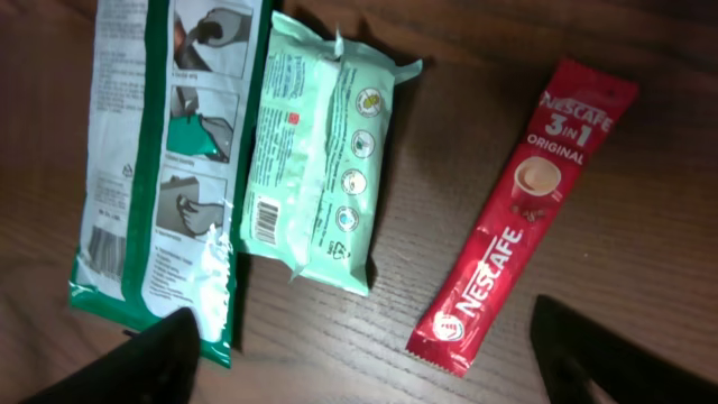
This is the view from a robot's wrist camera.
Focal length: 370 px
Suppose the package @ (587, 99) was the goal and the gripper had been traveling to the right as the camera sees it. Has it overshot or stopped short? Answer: stopped short
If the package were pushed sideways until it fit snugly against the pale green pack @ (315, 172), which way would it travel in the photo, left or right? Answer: left
